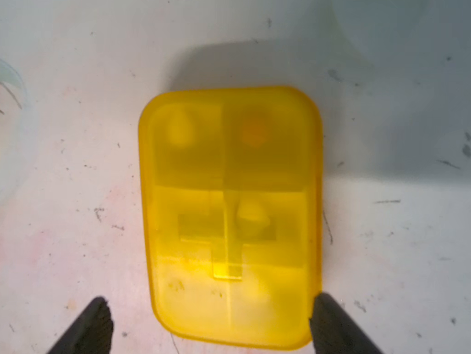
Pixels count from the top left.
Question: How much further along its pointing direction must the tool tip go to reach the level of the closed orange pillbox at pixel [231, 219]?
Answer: approximately 0.026m

